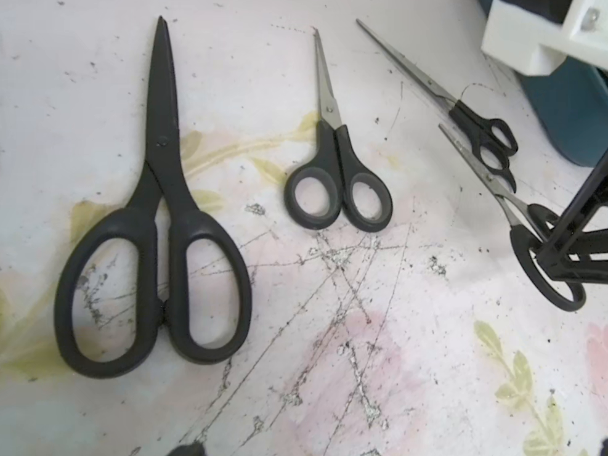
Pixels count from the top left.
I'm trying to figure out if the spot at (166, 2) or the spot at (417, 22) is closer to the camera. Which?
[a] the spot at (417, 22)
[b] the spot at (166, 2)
b

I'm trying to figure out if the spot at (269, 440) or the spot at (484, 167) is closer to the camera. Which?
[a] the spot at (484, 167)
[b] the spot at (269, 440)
b

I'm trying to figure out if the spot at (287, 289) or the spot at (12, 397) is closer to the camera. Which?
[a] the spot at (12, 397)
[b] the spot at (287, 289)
a

